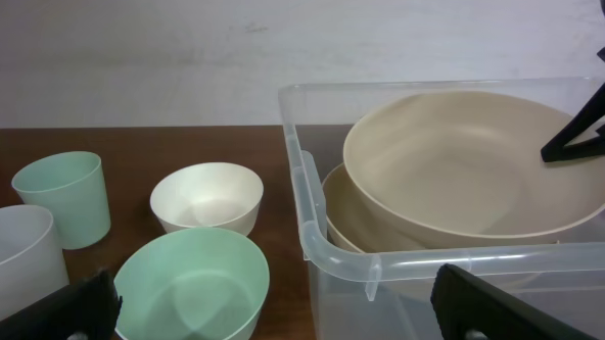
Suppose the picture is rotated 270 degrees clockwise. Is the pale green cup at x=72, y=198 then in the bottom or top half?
bottom
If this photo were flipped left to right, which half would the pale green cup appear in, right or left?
right
